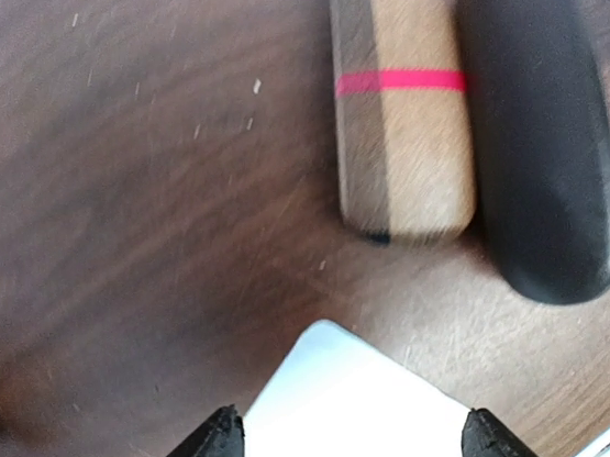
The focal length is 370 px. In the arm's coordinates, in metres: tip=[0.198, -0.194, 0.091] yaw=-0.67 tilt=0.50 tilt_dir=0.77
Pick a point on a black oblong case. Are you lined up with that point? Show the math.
Black oblong case: at (539, 114)
Spot straight below the gripper: (340, 357)
Offset right in the picture ~ 0.065 m
Offset up in the picture ~ 0.096 m
Picture right, in the arm's axes = (cos(yaw), sin(yaw)) = (cos(-0.67), sin(-0.67)) = (0.784, -0.621)
Picture up, in the arm's axes = (-sin(yaw), cos(yaw)) = (0.621, 0.784)
Move = offset right * picture right + offset up * picture up = 0.065 * (0.784, -0.621) + 0.096 * (0.621, 0.784) = (0.111, 0.035) m
Target = tip + move = (0.198, -0.194) + (0.111, 0.035) = (0.309, -0.159) m
Length of the move = sqrt(0.111**2 + 0.035**2) = 0.116 m
Lined up (within 0.02 m)? 0.116 >= 0.02, so no
